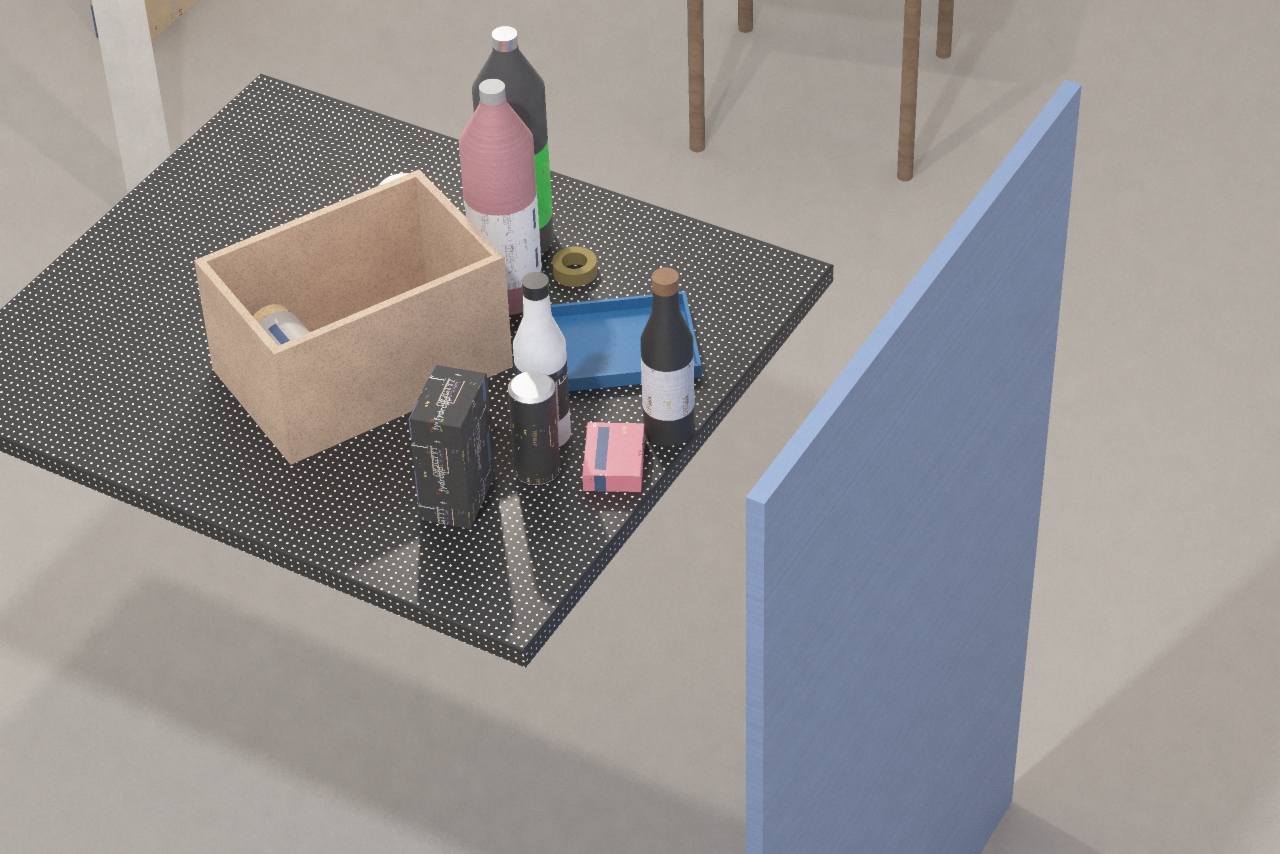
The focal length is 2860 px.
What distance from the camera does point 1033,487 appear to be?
11.754 ft

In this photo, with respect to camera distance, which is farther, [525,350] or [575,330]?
[575,330]

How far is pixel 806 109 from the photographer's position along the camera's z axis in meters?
5.244

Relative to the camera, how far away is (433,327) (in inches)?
130.38

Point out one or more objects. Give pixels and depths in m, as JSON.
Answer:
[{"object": "box", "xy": [614, 457], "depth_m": 3.267}]

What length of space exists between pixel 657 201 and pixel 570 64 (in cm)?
44.7

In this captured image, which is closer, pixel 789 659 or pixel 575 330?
pixel 789 659

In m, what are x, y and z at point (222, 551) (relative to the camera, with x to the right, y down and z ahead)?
(-0.648, 0.193, 4.446)

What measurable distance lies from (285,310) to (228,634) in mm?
1051

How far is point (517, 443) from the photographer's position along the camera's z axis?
3236 mm

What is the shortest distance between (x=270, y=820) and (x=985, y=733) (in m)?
1.027

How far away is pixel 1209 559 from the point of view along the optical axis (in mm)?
4379

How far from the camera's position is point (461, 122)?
5.242m

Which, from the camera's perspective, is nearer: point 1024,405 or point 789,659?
point 789,659

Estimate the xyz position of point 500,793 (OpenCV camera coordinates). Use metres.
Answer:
(-0.198, 0.521, 4.076)

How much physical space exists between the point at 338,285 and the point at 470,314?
0.692 feet

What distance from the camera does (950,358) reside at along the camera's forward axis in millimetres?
3096

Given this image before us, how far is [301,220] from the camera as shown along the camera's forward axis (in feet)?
11.054
